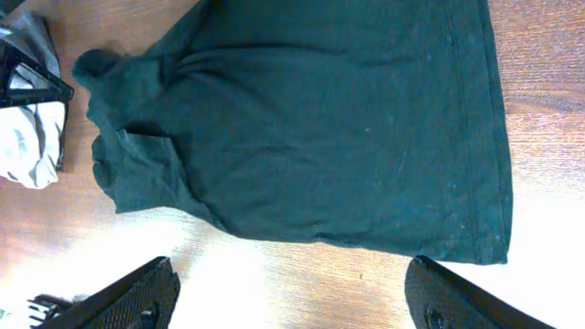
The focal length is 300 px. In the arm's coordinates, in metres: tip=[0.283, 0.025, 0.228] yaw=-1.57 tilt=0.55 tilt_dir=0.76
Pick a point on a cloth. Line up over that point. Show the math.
Cloth: pixel (299, 122)
Going straight down, the gripper lands at: (377, 189)
Gap right in the picture ≈ -0.089 m
Gap up in the picture ≈ 0.072 m
Picture right, in the arm's axes = (cos(yaw), sin(yaw)) = (cos(-1.57), sin(-1.57)) = (0.001, -1.000)
Picture up, in the arm's axes = (-sin(yaw), cos(yaw)) = (1.000, 0.001)
Move = gap right · picture right + gap up · picture up = -0.089 · (0.001, -1.000) + 0.072 · (1.000, 0.001) = (0.072, 0.089) m
Goal = tip + move = (0.283, 0.025) + (0.072, 0.089) = (0.355, 0.114) m
Length of the move = √(0.072² + 0.089²) = 0.114 m
Lined up before the move (within 0.02 m)? 0.114 ≥ 0.02, so no
